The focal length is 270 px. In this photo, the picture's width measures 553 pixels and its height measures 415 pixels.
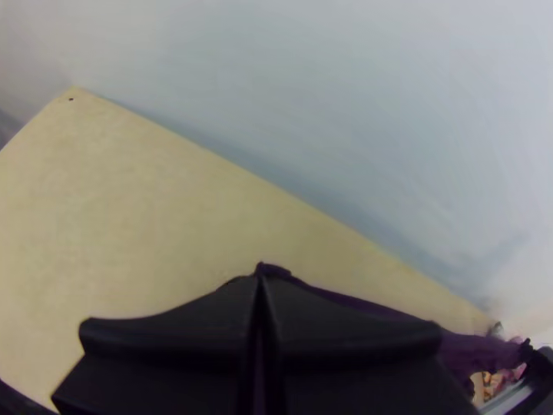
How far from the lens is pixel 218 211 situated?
29.2cm

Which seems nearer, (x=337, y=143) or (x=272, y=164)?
(x=337, y=143)

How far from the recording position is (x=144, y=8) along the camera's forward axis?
0.650 ft

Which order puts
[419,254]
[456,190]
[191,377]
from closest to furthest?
[191,377]
[456,190]
[419,254]

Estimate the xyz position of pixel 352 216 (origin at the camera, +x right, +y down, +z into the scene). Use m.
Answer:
(0.119, 0.013, 0.405)

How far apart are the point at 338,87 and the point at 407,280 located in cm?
32.4

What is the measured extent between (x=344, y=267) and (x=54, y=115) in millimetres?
439

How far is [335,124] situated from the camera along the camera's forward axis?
29.4cm

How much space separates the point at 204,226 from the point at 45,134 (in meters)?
0.237

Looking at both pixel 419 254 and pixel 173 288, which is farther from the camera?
pixel 419 254

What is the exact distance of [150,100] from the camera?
0.966 ft

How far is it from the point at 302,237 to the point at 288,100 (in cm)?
16.7

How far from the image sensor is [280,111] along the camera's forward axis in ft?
0.959

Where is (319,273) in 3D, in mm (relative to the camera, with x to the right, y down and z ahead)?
(54, 80, 317)

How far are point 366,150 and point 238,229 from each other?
184mm

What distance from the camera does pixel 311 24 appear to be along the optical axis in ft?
0.684

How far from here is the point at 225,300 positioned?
0.070 m

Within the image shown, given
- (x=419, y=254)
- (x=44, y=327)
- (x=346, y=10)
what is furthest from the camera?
(x=419, y=254)

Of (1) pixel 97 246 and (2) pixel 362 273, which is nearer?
(1) pixel 97 246

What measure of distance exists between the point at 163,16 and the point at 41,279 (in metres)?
0.288

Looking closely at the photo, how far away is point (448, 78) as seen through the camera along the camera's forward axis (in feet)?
0.707

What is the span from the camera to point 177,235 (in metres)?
0.255

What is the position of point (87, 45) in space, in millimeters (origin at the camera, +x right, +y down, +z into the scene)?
(-237, -211, 226)
